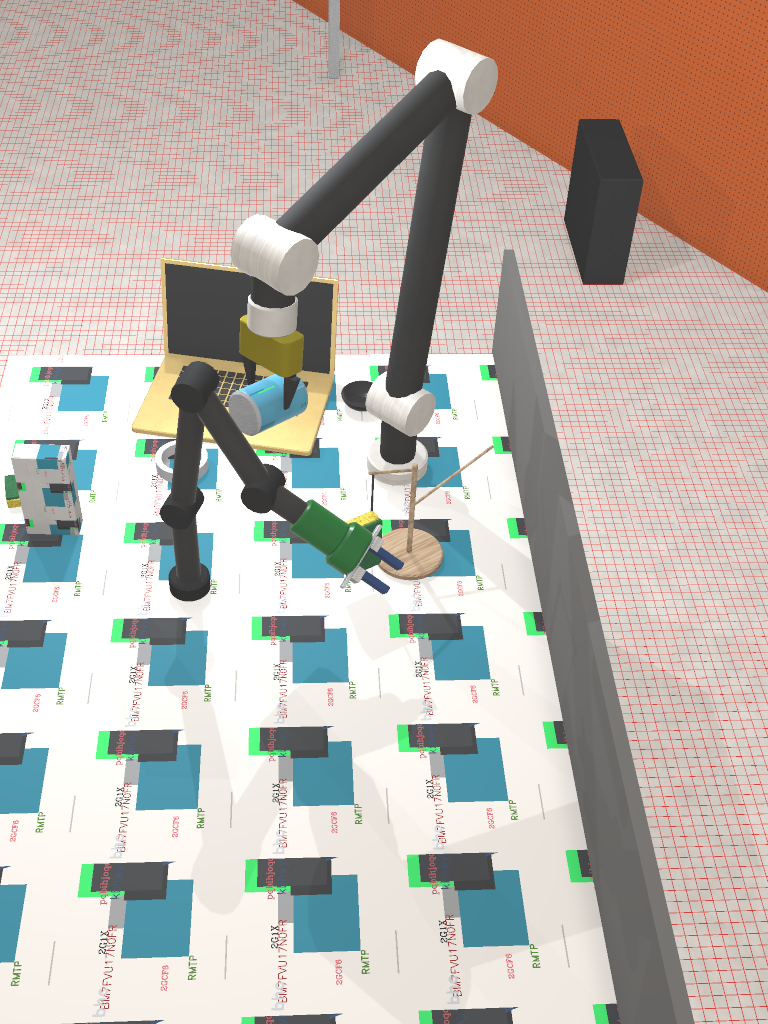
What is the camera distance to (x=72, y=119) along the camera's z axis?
4847 mm

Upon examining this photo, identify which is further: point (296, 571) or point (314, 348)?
point (314, 348)

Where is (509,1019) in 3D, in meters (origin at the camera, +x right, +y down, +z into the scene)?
(0.165, 0.666, 1.682)

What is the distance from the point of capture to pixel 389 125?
1.92m

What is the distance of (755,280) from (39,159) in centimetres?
254.6

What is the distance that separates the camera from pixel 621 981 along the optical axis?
1.68m

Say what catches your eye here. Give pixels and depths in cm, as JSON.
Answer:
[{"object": "bowl", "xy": [356, 394], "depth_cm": 260.4}]

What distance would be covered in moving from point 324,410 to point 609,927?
1.21 meters

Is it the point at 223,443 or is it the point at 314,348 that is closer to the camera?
the point at 223,443

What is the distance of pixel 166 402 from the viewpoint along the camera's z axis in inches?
100.58

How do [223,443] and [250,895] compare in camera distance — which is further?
[223,443]

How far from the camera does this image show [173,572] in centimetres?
219.0

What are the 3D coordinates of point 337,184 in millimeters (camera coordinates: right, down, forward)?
(-68, -480, 1880)

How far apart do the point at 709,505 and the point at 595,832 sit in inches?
69.76

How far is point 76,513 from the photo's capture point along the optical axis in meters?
2.27

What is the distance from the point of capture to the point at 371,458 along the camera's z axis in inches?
95.32

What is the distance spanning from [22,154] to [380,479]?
2858 mm

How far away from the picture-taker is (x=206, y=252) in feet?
13.85
